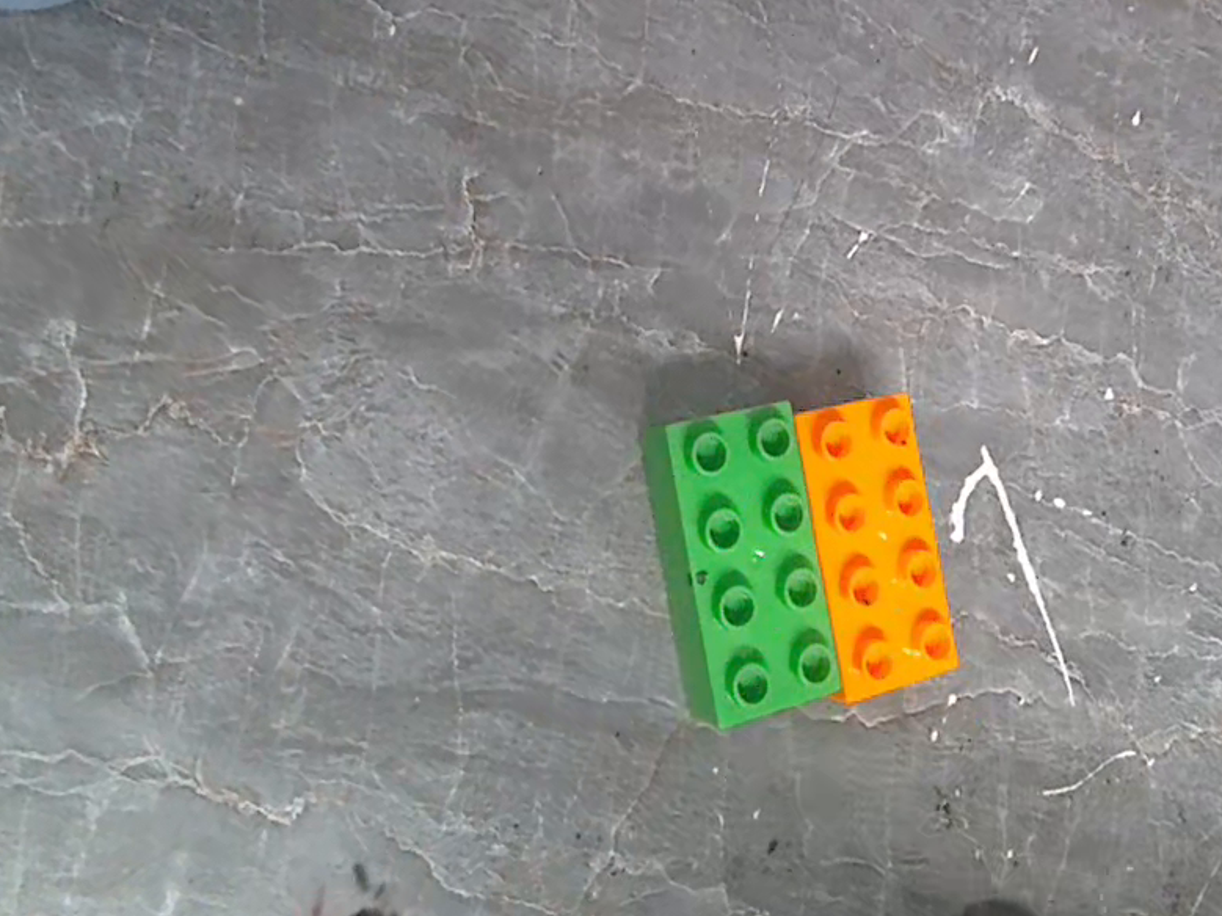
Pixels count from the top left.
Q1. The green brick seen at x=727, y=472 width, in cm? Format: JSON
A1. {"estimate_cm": 3.4}

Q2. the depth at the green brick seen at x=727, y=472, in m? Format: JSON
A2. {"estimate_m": 0.236}

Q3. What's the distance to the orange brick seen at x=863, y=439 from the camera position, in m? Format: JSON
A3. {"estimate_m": 0.249}

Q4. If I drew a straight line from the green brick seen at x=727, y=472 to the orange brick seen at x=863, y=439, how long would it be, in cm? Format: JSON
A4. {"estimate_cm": 3.6}

